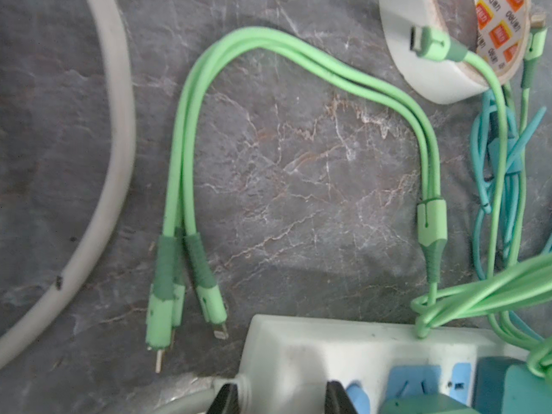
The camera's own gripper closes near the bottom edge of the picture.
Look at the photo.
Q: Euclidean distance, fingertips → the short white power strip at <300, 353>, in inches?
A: Approx. 0.7 in.
